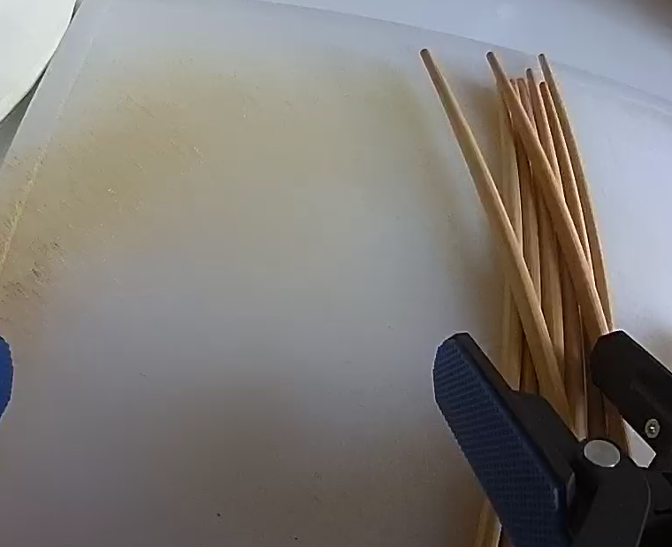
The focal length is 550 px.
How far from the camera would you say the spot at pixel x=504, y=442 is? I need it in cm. 9.1
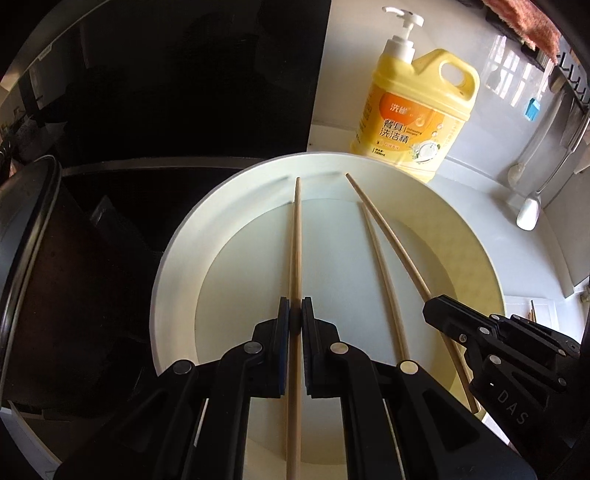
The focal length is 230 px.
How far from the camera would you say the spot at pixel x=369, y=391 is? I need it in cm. 5.6
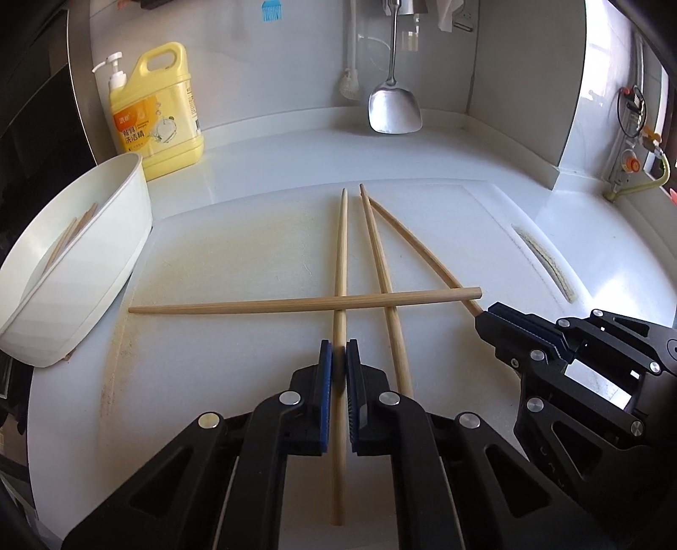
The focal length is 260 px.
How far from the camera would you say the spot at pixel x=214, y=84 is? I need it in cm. 30.8
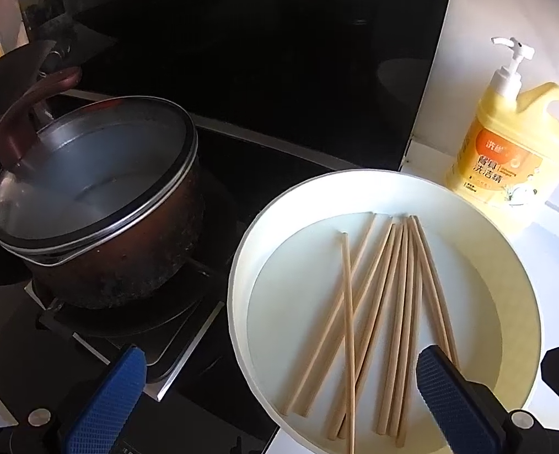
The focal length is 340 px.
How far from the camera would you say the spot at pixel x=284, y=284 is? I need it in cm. 31.5
